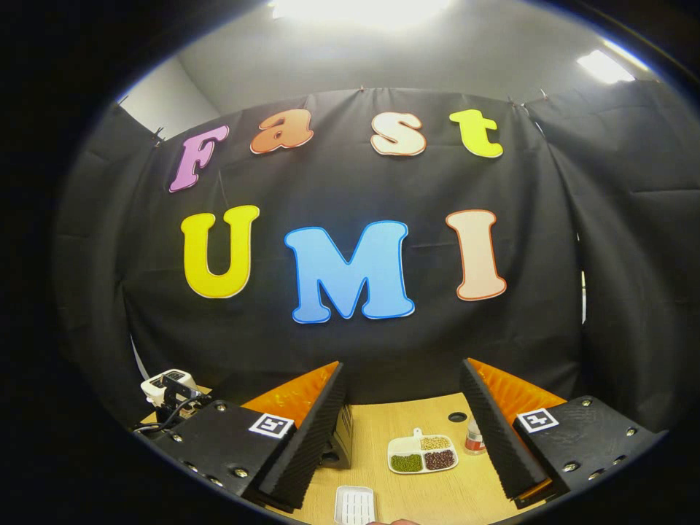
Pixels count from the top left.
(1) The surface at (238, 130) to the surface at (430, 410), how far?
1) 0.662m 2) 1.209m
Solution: 2) 1.209m
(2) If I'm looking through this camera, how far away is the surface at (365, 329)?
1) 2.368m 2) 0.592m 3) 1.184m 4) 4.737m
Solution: 2) 0.592m
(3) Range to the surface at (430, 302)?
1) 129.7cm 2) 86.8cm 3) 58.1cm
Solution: 3) 58.1cm
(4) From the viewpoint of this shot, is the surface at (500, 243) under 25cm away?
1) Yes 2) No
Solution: 2) No
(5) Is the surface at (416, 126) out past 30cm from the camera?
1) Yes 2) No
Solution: 1) Yes
